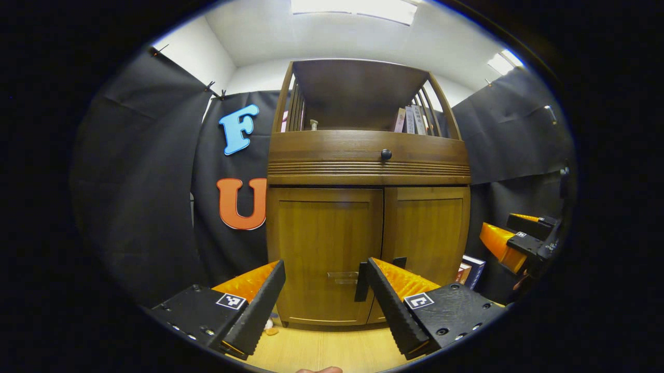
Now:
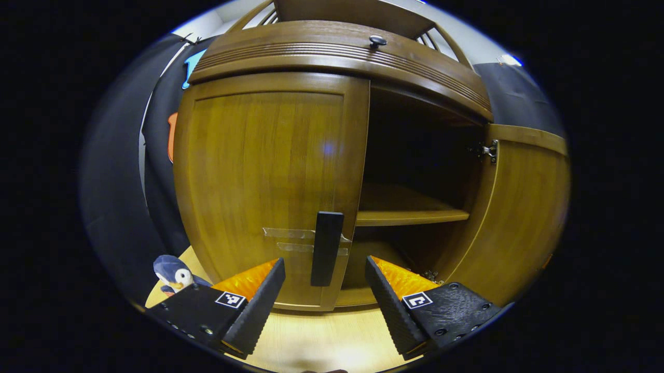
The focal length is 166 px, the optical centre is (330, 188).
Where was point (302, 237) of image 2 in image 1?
[350, 275]
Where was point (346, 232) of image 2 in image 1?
hidden
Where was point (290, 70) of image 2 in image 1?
[338, 187]
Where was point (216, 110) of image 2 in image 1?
[297, 211]
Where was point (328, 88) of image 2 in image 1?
[360, 198]
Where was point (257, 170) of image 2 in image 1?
[325, 245]
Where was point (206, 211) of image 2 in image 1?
[290, 266]
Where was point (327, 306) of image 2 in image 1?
[362, 320]
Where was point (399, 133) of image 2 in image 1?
hidden
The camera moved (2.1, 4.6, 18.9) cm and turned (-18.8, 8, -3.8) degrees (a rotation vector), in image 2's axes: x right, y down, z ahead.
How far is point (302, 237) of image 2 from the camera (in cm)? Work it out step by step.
In image 1: (350, 275)
Lens distortion: too large to triangulate
Estimated depth ~ 21.4 cm
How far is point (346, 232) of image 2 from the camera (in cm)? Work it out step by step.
In image 1: hidden, so can't triangulate
Estimated depth ~ 21.6 cm
